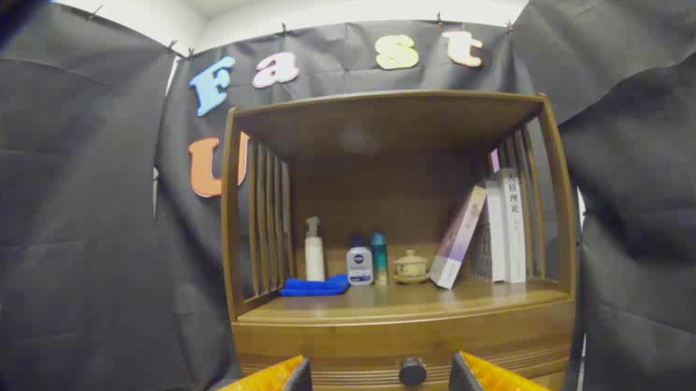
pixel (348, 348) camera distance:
36 cm
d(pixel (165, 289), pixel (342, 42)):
151 cm
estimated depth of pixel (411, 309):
41 cm
